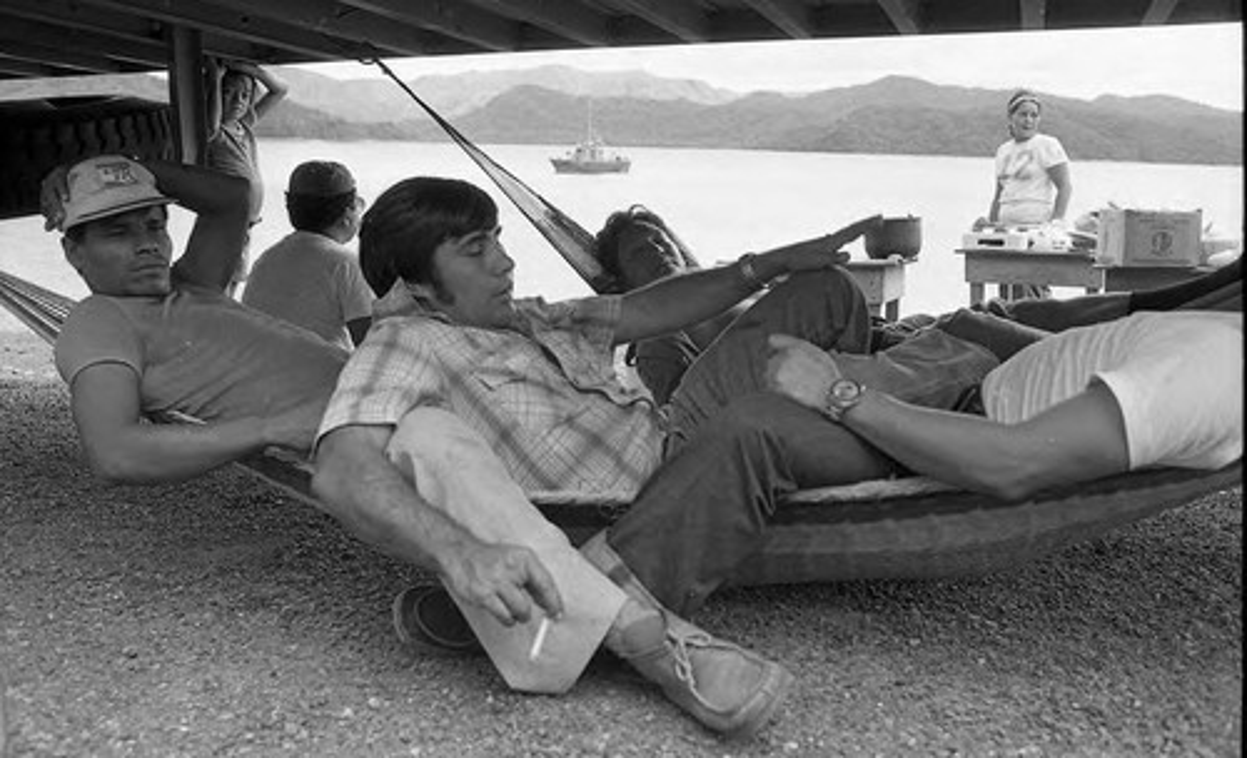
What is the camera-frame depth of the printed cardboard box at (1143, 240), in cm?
455.1
